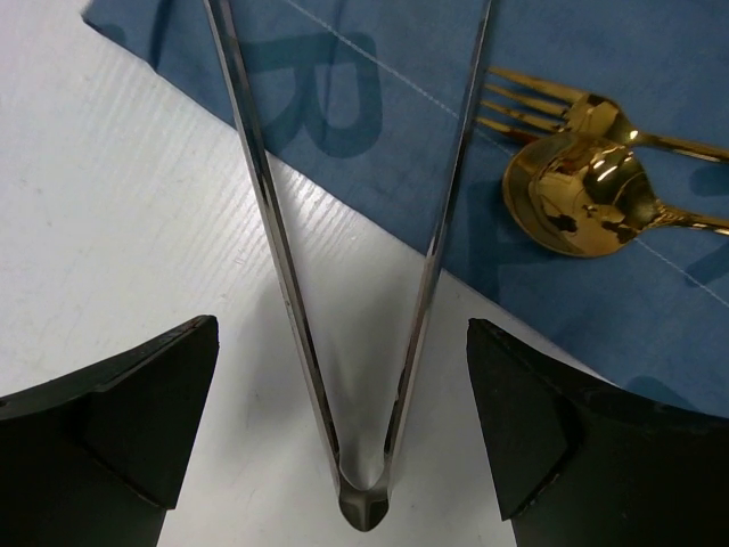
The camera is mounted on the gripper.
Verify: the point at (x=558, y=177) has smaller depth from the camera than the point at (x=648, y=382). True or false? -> True
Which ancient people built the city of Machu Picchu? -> The Inca built Machu Picchu in the 15th century.
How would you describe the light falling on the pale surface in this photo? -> It is uneven, with a bright sheen in places and soft shadows in others.
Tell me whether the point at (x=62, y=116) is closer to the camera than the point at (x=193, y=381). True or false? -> False
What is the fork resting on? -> The blue cloth
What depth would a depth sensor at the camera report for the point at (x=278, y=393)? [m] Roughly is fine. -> 0.19 m
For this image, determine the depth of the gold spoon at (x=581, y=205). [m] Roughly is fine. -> 0.15 m
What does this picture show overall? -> A close view from a gripper shows a V-shaped metal tool like tongs and gold-coloured cutlery, with a blue cloth on a white surface.
